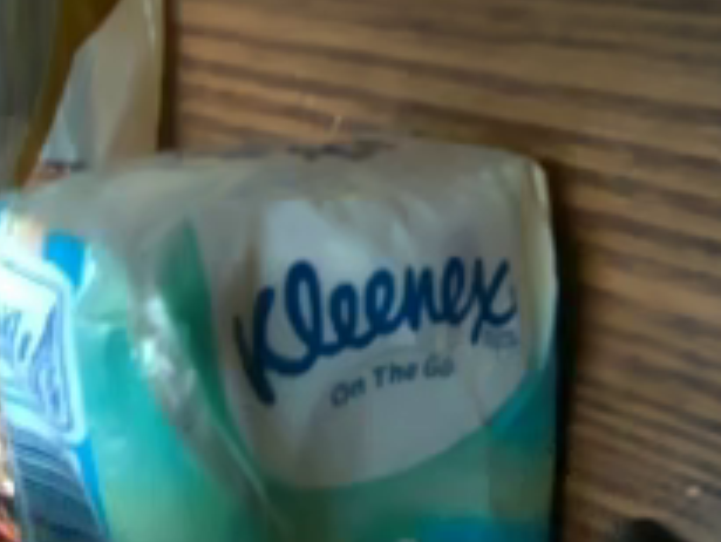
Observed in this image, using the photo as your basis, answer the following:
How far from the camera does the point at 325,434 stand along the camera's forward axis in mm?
94

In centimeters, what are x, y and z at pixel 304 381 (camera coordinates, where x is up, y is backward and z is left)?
(-0.9, -9.3, 0.5)

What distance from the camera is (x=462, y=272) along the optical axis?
10.2 cm

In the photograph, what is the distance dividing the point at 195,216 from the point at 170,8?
7.3cm

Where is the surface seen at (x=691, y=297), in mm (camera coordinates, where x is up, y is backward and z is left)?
(-2, -111, -31)

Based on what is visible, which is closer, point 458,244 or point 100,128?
point 458,244

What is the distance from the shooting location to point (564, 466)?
0.124 meters

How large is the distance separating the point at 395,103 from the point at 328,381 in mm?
45

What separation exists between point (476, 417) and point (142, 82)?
7.0cm

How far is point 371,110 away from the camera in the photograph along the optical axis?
0.132 meters

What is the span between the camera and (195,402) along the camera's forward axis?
8.5 centimetres

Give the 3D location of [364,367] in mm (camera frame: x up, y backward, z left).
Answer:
(-8, -96, 0)

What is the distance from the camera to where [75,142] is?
0.466 ft

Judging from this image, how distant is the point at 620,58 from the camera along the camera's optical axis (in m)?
0.110

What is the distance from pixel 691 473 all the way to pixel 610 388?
0.036ft

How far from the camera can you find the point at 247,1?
142mm

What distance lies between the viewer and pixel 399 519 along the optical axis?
4.04 inches

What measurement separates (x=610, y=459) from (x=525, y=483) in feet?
0.037

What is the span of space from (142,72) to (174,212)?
0.068 metres
